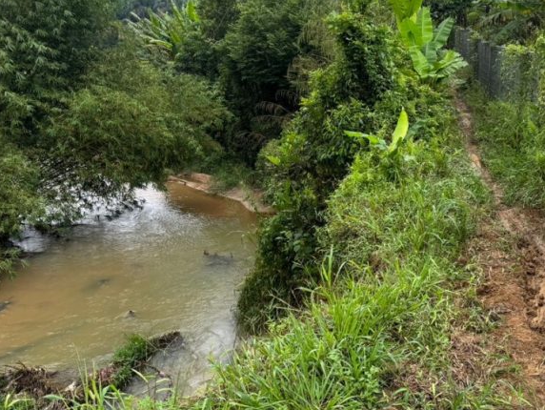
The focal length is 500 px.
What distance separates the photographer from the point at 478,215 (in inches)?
203

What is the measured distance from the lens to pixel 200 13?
69.8 ft

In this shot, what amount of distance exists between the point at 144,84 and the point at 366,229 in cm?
1046

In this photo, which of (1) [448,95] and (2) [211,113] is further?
(2) [211,113]

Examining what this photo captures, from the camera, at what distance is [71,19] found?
12.5 m

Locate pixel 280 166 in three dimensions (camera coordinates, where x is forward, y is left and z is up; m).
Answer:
(8.22, -0.15, 0.63)

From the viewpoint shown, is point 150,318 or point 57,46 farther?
point 57,46

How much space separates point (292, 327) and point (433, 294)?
3.63 feet

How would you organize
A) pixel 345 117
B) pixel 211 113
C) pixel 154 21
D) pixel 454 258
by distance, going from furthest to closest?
pixel 154 21, pixel 211 113, pixel 345 117, pixel 454 258

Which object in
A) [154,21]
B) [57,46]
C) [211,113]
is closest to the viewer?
[57,46]

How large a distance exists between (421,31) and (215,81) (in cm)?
990

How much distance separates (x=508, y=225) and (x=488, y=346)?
7.66ft

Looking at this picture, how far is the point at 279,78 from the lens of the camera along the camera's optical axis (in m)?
16.9

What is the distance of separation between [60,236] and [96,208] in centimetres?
127

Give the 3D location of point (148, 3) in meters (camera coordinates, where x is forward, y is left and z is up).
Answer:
(70.59, 16.73, 27.56)

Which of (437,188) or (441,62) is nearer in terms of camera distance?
(437,188)

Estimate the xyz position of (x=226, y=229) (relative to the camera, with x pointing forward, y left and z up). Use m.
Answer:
(14.05, 1.24, -0.67)

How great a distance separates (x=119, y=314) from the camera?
30.6ft

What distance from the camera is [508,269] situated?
4.13m

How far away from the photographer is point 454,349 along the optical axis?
3111 mm

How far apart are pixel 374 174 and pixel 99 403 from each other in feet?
14.2

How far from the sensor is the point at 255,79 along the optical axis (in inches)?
675

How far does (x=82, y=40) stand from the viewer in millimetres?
13192
